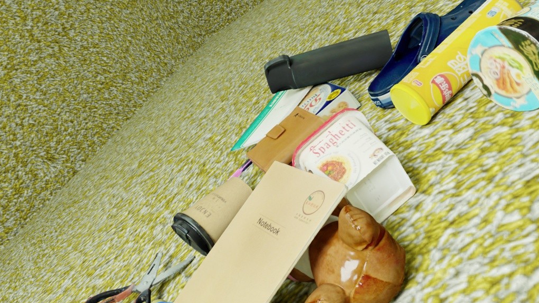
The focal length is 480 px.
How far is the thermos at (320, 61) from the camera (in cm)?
92.4
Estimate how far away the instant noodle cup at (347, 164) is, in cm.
61.3
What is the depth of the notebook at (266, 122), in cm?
100.5
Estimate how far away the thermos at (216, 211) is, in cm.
82.0
